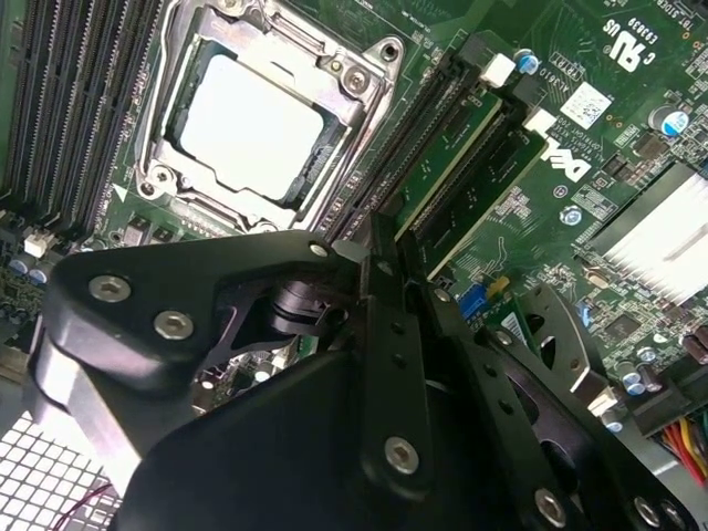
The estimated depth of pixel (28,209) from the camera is 180 millimeters.
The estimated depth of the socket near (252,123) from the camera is 153 millimeters.
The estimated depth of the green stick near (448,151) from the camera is 148 millimeters.
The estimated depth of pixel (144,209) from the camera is 184 millimeters.
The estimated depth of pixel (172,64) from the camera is 147 millimeters.
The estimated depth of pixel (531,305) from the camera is 161 millimeters.
